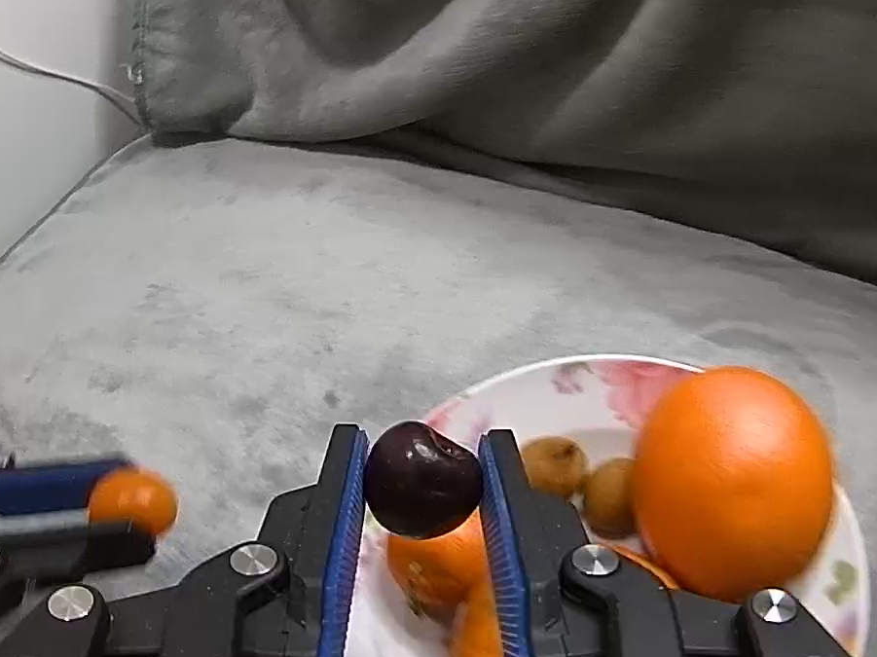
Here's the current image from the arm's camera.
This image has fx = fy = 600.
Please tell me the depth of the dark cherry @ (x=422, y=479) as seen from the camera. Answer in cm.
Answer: 11.3cm
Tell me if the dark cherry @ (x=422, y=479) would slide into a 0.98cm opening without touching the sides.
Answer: no
